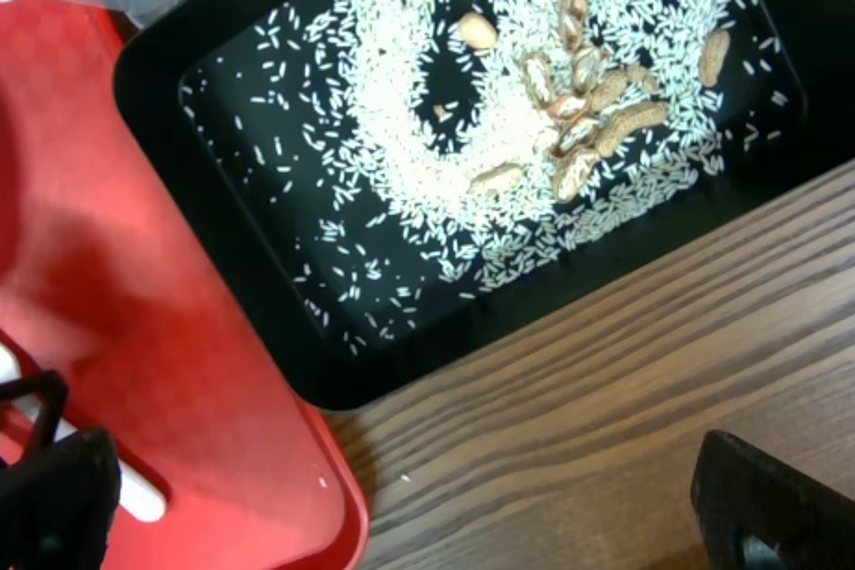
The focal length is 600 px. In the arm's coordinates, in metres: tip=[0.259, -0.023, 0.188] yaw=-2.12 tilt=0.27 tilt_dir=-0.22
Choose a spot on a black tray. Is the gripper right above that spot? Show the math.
Black tray: at (841, 74)
Where the gripper would land: (442, 240)
Gap right in the picture: about 0.159 m
Gap up in the picture: about 0.075 m
Picture right, in the arm's axes = (cos(yaw), sin(yaw)) = (cos(-2.12), sin(-2.12)) = (-0.522, -0.853)
Picture up, in the arm's axes = (-sin(yaw), cos(yaw)) = (0.853, -0.522)
Move = gap right * picture right + gap up * picture up = 0.159 * (-0.522, -0.853) + 0.075 * (0.853, -0.522) = (-0.019, -0.175) m
Goal = tip + move = (0.259, -0.023) + (-0.019, -0.175) = (0.240, -0.198) m
Distance to move = sqrt((-0.019)^2 + (-0.175)^2) = 0.176 m
Lined up (within 0.02 m)? 0.176 >= 0.02, so no
